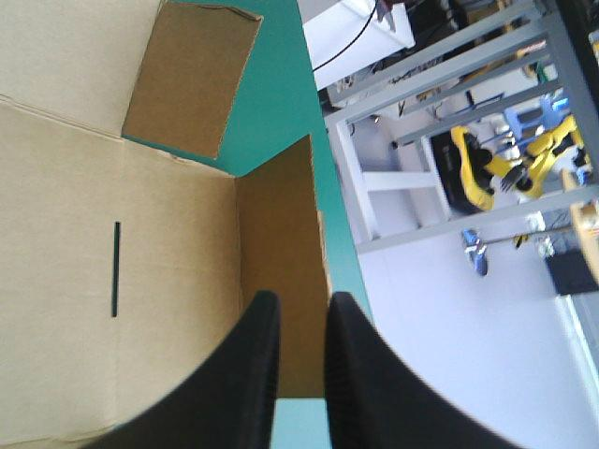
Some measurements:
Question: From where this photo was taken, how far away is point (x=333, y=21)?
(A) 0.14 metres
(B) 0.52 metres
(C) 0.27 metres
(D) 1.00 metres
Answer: D

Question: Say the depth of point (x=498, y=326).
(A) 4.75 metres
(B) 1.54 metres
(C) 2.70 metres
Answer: C

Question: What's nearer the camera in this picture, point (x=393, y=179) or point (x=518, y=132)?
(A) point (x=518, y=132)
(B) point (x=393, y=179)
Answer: B

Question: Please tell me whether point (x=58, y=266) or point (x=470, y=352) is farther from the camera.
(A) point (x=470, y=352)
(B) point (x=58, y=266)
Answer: A

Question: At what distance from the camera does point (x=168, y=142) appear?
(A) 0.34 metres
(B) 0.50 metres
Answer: A

